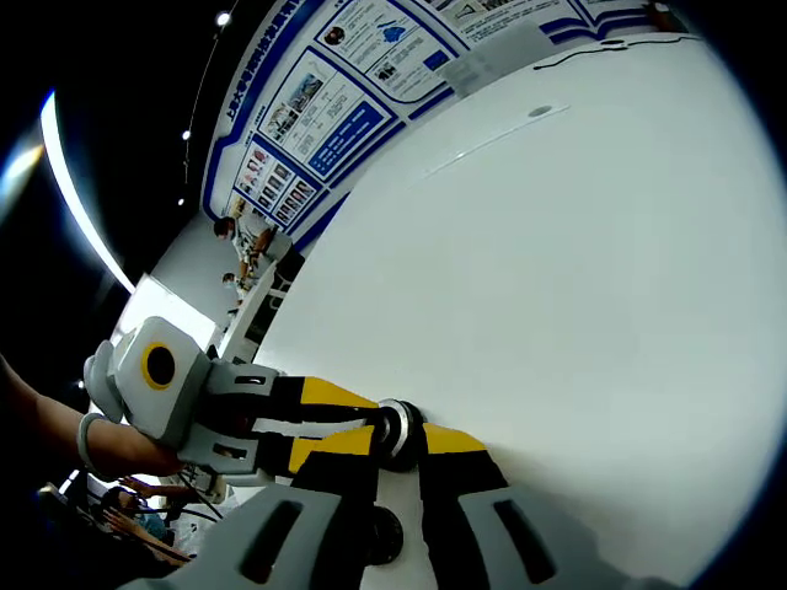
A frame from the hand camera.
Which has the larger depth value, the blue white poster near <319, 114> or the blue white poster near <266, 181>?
the blue white poster near <266, 181>
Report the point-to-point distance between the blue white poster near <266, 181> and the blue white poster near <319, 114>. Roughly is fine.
50 inches
